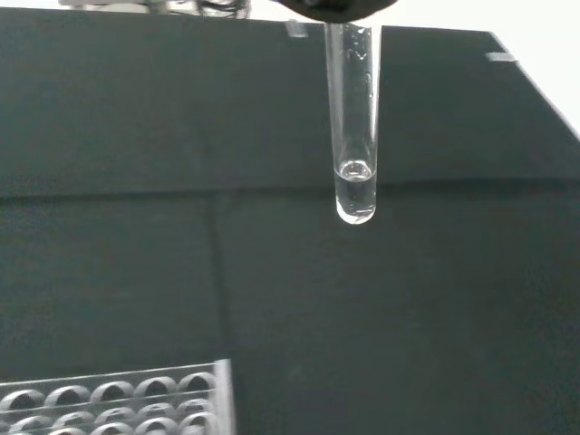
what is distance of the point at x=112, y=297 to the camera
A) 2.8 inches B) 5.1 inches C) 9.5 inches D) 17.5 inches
D

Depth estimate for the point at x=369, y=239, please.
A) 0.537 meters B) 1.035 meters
A

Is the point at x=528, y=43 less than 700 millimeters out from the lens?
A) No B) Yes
A

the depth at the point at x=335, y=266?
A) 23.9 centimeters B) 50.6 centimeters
B

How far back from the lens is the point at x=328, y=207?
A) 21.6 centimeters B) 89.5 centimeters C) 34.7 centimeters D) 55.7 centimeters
D

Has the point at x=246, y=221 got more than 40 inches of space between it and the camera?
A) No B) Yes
A

